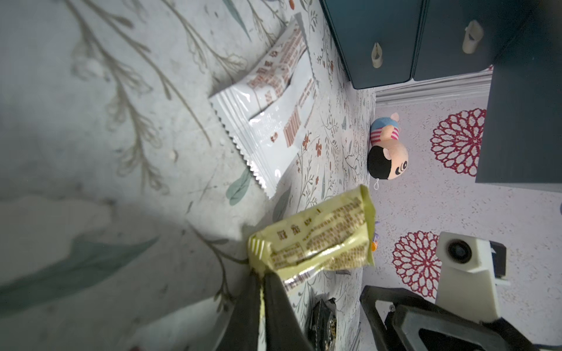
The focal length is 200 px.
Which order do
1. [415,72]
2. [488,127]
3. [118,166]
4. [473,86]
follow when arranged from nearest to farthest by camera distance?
[118,166] → [488,127] → [415,72] → [473,86]

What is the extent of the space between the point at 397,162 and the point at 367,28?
1.353ft

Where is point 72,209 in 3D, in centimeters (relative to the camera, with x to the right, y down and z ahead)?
(-4.2, 0.7, 4.2)

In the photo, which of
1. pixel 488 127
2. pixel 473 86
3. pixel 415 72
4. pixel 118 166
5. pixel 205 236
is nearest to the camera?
pixel 118 166

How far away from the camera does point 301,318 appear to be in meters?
0.065

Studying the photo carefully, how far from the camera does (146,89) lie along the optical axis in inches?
2.13

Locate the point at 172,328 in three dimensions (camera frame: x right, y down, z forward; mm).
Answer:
(-30, 46, 62)

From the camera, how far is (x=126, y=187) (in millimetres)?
51

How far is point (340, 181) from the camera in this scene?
277mm

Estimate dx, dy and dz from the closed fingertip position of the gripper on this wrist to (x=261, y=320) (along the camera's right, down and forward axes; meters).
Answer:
(-0.003, 0.021, 0.006)

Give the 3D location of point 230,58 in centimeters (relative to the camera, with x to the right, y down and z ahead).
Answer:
(-1.5, -4.5, 8.2)

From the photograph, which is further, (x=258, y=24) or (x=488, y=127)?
(x=488, y=127)

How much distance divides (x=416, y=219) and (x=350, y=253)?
26.25 inches

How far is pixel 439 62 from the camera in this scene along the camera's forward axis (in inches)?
8.70

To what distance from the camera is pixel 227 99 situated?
0.075 metres

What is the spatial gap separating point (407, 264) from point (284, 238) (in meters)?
0.686

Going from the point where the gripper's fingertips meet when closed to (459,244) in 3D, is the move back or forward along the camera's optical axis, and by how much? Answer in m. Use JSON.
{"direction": "forward", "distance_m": 0.100}

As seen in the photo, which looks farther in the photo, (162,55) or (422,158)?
(422,158)

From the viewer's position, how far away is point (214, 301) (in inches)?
3.03

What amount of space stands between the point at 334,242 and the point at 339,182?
0.592ft

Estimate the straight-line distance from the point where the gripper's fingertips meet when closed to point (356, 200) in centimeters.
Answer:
6.0

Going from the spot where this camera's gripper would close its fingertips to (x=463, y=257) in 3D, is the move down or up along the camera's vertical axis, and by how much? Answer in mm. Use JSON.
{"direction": "down", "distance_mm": 26}

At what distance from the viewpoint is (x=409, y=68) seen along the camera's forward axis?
241 millimetres

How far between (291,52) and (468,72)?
256 mm

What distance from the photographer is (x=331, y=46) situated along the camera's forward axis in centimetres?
21.1

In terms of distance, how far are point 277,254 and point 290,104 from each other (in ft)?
0.221

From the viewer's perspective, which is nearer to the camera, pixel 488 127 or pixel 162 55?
pixel 162 55
